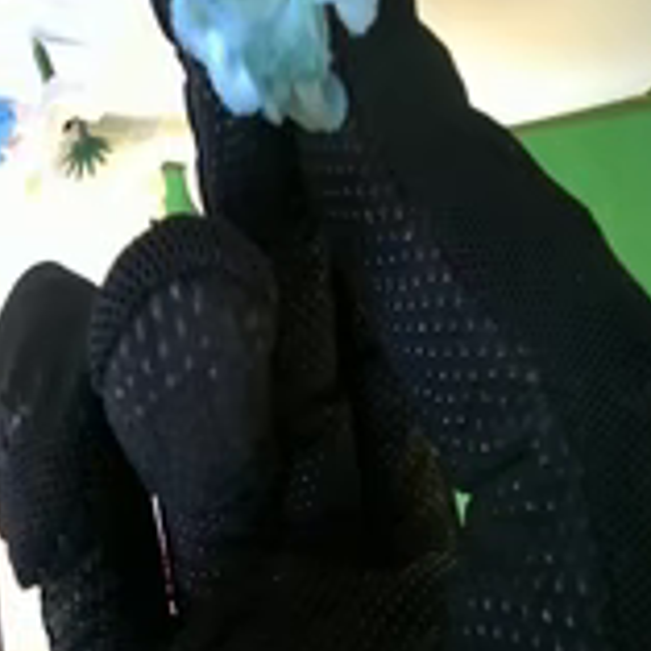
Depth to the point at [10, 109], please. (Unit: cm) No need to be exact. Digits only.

18

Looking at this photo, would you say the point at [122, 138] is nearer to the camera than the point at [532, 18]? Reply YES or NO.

NO

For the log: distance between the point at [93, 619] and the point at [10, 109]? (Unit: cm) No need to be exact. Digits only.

15

